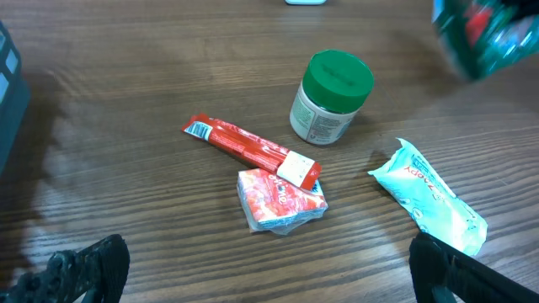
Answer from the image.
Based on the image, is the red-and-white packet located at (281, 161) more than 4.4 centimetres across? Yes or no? No.
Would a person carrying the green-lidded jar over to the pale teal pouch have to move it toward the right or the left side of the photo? Right.
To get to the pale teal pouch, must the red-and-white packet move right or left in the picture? Right.
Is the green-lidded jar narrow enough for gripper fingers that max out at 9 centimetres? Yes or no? Yes.
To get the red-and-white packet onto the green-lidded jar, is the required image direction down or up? Up.
